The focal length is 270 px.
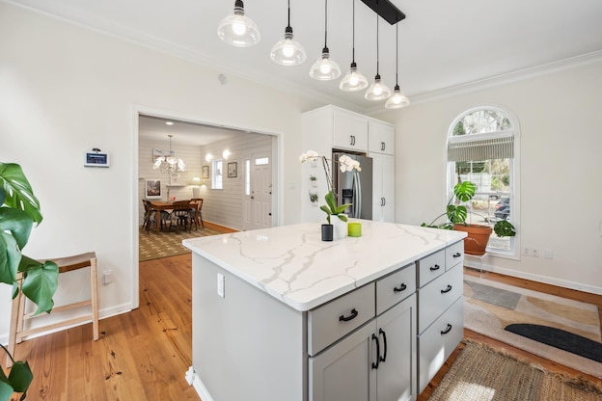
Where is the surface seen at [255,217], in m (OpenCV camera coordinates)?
(-1.12, 0.42, 6.54)

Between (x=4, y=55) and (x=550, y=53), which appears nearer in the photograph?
(x=4, y=55)

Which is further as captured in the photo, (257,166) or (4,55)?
(257,166)

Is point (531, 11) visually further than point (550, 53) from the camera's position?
No

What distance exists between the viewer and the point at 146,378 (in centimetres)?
178

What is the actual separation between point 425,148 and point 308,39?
2.72 m

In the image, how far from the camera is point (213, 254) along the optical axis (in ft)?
4.59

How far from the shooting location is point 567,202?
3.27 meters

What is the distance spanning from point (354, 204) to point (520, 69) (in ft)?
8.98

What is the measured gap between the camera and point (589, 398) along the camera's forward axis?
5.20ft

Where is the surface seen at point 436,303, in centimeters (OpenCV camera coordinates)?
(85, 65, 168)

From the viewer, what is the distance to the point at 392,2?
7.29ft

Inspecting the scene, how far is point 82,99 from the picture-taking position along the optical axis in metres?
2.42

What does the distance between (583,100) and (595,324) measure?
8.20 feet

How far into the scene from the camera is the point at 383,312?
1266 mm

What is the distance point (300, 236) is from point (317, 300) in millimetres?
1026

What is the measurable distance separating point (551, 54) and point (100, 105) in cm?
483

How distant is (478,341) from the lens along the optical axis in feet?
7.08

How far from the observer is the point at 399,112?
4781mm

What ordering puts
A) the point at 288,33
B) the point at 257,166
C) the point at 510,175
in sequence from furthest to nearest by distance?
the point at 257,166
the point at 510,175
the point at 288,33

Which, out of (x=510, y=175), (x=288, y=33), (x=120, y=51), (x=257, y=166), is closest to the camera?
(x=288, y=33)

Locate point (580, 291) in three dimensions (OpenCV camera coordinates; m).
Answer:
(3.33, 1.09, 3.18)

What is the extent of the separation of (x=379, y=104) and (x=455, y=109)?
1.29 metres
